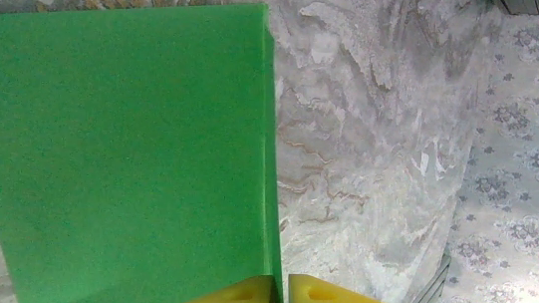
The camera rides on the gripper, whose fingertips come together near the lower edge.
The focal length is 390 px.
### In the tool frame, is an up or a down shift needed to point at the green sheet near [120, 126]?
The gripper should go up.

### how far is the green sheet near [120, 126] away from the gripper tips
Looks like 5.9 centimeters.

